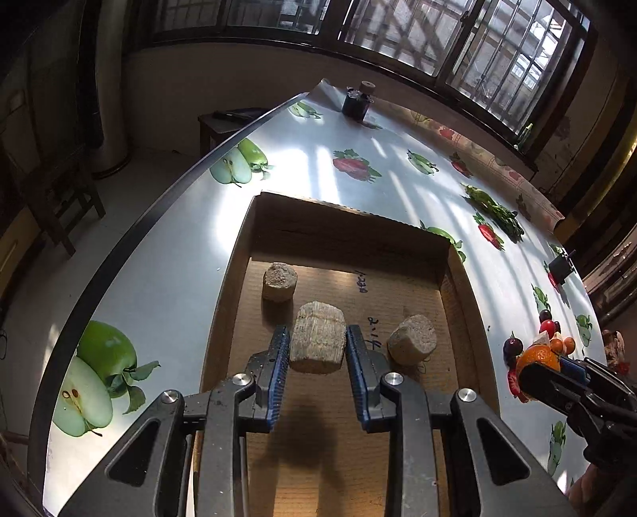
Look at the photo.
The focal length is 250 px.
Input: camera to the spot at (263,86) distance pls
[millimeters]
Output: approx. 968 mm
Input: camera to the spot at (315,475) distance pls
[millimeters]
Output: approx. 111 mm
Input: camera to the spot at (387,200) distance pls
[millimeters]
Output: approx. 301 mm
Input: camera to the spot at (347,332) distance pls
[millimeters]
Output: approx. 107 mm
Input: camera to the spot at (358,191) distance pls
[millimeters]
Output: approx. 295 mm
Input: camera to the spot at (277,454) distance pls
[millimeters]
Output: approx. 115 mm
